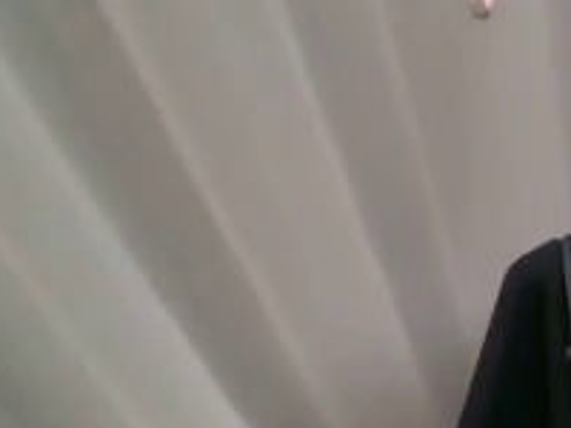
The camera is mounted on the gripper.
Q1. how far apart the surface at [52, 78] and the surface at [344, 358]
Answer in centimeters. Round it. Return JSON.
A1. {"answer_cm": 38}

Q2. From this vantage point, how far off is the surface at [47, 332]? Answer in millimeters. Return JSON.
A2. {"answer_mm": 831}

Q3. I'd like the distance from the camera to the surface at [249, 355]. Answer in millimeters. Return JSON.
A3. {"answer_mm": 887}

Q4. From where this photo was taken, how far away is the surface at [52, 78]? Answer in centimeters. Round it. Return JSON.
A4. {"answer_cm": 70}

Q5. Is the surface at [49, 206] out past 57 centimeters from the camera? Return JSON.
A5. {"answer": true}

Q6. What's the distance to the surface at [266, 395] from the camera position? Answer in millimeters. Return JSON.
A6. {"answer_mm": 910}

